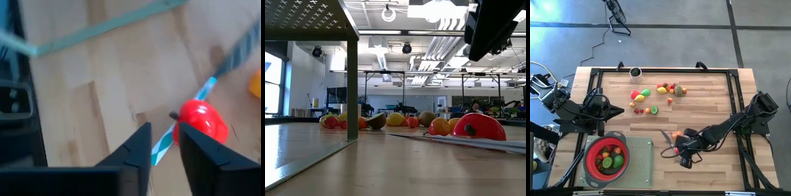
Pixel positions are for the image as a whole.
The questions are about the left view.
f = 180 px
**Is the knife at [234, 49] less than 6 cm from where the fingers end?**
No.

